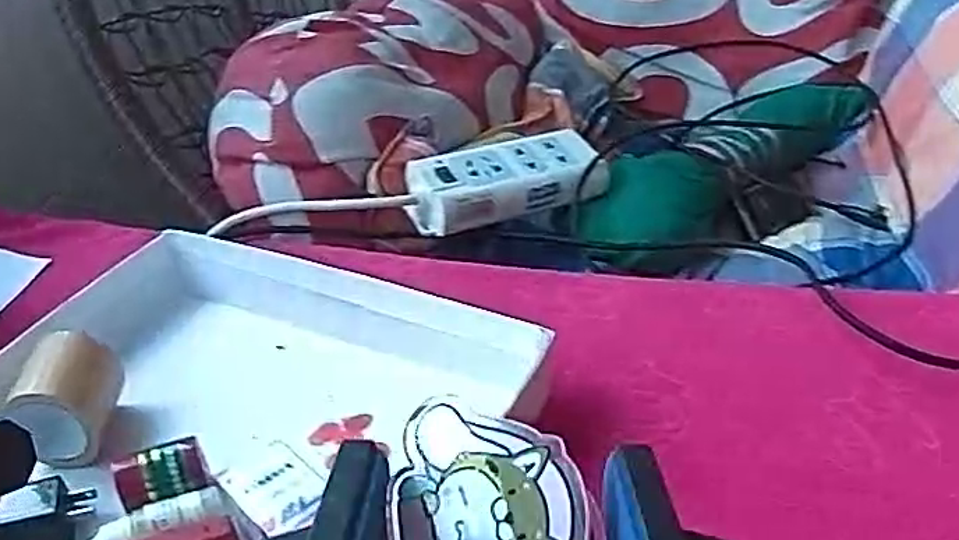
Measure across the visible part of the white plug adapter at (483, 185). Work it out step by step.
Physical size ≈ 12.7 cm
Endpoints: (409, 202), (597, 159)
Size in pixels = √((597 − 409)² + (202 − 159)²) = 193 px
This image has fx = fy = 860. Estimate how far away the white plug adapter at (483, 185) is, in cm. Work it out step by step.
Distance from the camera = focal length × physical size / size in pixels = 860 × 12.7 / 193 = 56.6 cm
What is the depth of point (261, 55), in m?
0.589
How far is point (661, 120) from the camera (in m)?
0.778
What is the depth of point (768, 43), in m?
0.757
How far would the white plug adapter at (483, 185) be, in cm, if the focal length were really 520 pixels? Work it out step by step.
Distance from the camera = focal length × physical size / size in pixels = 520 × 12.7 / 193 = 34.2 cm
